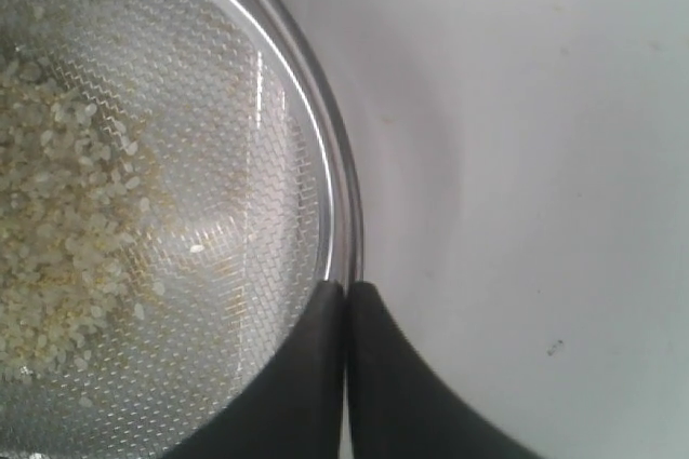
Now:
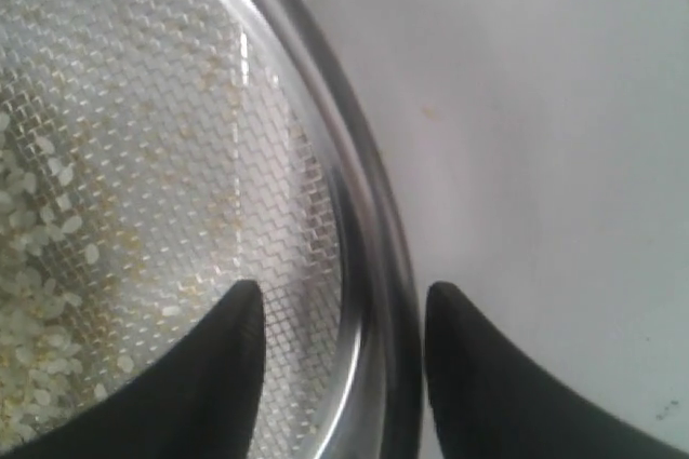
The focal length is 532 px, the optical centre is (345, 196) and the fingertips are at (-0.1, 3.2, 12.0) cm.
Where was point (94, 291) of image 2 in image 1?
[142, 233]
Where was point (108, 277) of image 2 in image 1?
[152, 223]
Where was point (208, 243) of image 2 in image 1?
[226, 200]
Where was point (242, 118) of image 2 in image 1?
[257, 113]
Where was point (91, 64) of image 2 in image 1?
[158, 74]
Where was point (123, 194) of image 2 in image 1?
[170, 164]
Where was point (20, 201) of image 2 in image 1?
[97, 165]
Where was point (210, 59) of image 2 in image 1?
[238, 74]
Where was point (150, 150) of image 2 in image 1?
[192, 134]
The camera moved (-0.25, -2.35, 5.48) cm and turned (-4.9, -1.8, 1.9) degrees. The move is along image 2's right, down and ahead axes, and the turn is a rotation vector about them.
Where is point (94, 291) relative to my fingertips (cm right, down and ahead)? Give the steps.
In image 1: (142, 233)
Lens distortion: small
Without the rotation = (142, 233) rotated by (4.9, 1.8, -1.9) degrees = (162, 194)
Shift in y = 194 - 291 = -97 px
Pixels from centre = 194 - 196 = -2 px
Depth = (focal length × move down - pixels from centre × move ahead) / shift = (532 × (-2.35) - (-2) × 5.48) / (-97) = (-1250.2 - (-10.96)) / (-97) = -1239.24 / (-97) = 12.8 cm
Right of the camera = (x - centre x) × depth / focal length = (94 - 345) × 12.8 / 532 = -6.0 cm
Down from the camera = (y - centre y) × depth / focal length = (291 - 196) × 12.8 / 532 = 2.3 cm
Offset = (right, down, depth) - fingertips = (-6.0, 2.3, 12.8) - (-0.1, 3.2, 12.0) = (-5.9, -0.9, 0.8) cm
Between the fingers? no
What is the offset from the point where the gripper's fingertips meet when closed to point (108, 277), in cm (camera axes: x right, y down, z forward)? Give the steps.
In image 1: (152, 223)
Lens distortion: small
Without the rotation = (152, 223) rotated by (4.9, 1.8, -1.9) degrees = (171, 183)
Shift in y = 183 - 277 = -94 px
Pixels from centre = 183 - 196 = -13 px
Depth = (focal length × move down - pixels from centre × move ahead) / shift = (532 × (-2.35) - (-13) × 5.48) / (-94) = (-1250.2 - (-71.24)) / (-94) = -1178.96 / (-94) = 12.5 cm
Right of the camera = (x - centre x) × depth / focal length = (108 - 345) × 12.5 / 532 = -5.6 cm
Down from the camera = (y - centre y) × depth / focal length = (277 - 196) × 12.5 / 532 = 1.9 cm
Offset = (right, down, depth) - fingertips = (-5.6, 1.9, 12.5) - (-0.1, 3.2, 12.0) = (-5.5, -1.3, 0.5) cm
Between the fingers? no
